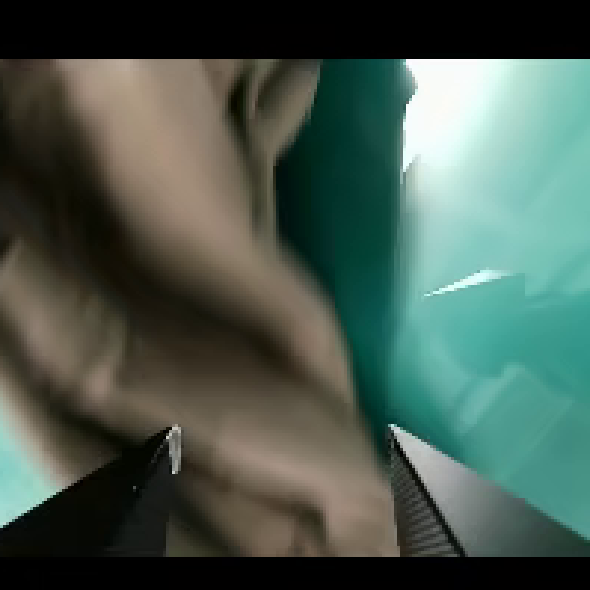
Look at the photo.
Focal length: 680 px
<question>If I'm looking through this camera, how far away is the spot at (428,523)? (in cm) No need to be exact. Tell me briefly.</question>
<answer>The camera sees the spot at (428,523) at a depth of 14 cm.</answer>
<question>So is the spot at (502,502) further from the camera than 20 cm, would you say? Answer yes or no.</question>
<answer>no</answer>
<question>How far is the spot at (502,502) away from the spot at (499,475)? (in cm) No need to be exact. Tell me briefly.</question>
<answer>The spot at (502,502) and the spot at (499,475) are 12 cm apart.</answer>
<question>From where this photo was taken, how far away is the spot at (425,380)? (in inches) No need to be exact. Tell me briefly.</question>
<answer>Relative to the camera, the spot at (425,380) sits at a depth of 10 in.</answer>
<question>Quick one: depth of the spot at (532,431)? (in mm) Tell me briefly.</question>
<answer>Along the camera's viewing axis, the spot at (532,431) is 233 mm out.</answer>
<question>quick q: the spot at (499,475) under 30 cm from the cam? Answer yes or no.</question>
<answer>yes</answer>
